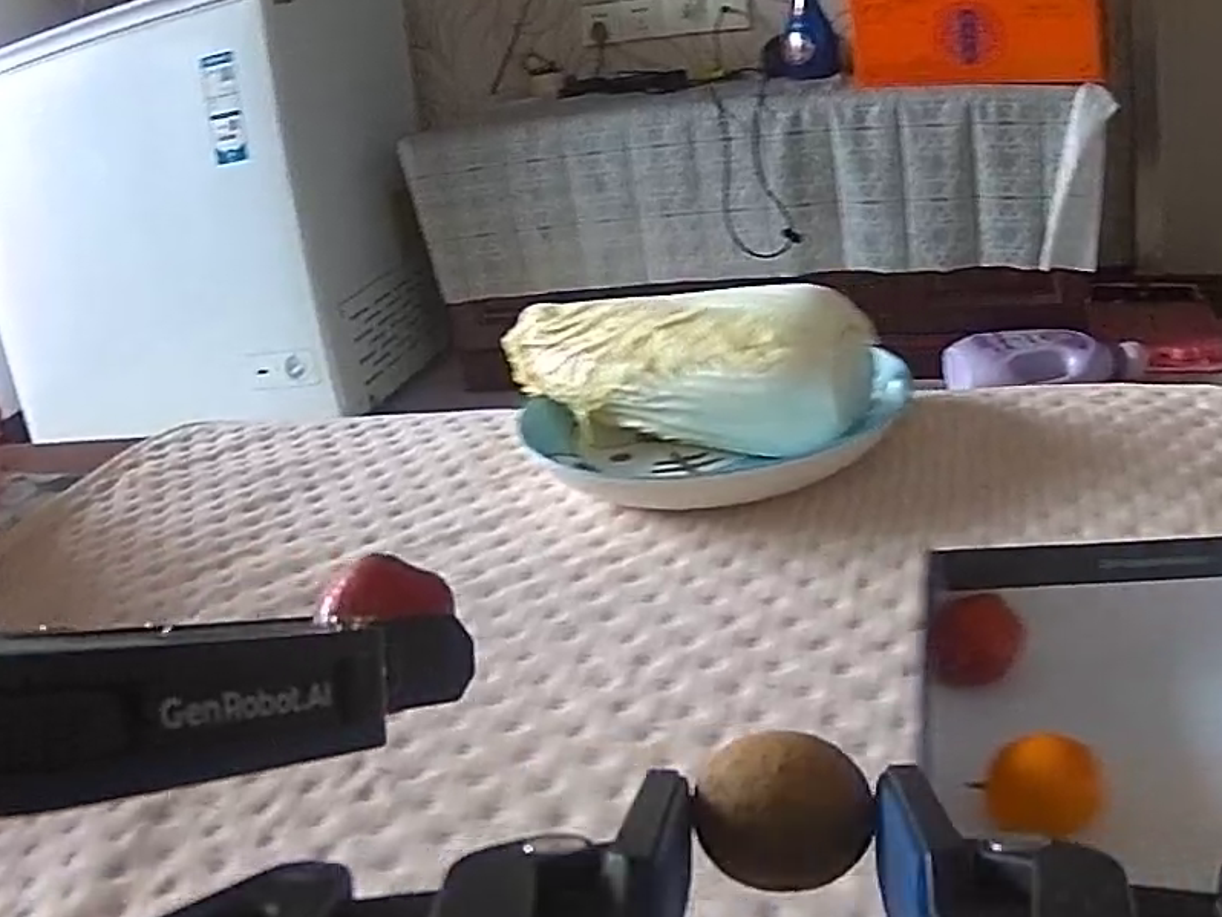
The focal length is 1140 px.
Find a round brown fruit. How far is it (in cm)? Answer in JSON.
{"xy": [786, 810], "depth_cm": 13.6}
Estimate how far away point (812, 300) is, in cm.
54.1
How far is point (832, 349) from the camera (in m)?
0.53
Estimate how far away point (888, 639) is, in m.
0.42
